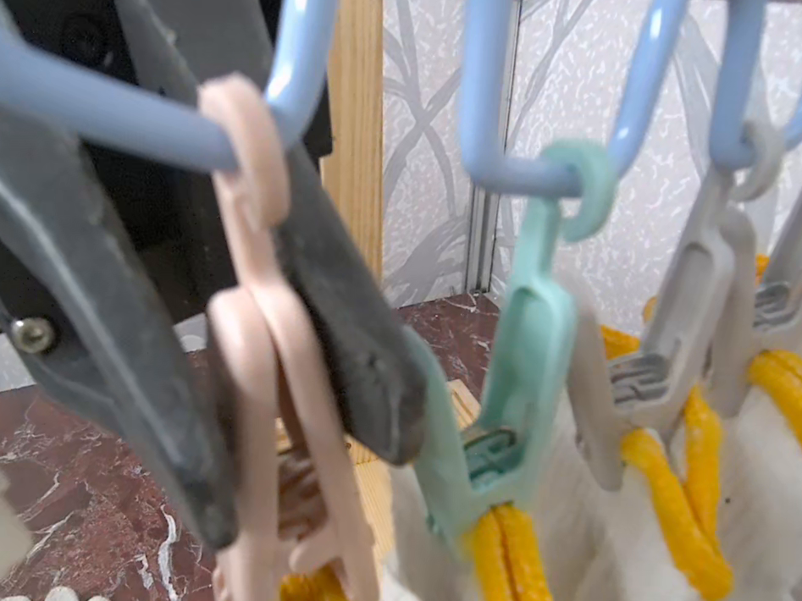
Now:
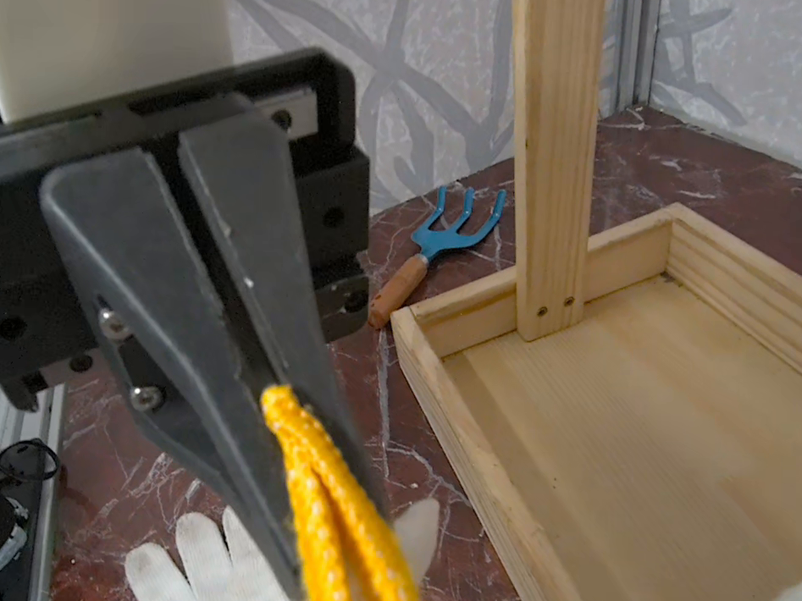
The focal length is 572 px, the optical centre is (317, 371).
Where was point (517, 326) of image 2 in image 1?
hidden
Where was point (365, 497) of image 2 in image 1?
moved
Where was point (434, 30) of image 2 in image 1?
hidden
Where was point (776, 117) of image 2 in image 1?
hidden
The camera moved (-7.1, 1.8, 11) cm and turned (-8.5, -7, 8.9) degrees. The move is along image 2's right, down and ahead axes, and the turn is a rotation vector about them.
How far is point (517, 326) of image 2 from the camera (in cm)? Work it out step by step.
In image 1: hidden, so can't triangulate
Depth ≈ 44.5 cm
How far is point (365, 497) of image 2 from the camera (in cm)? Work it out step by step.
In image 1: it moved, so can't triangulate
Depth ≈ 8.4 cm
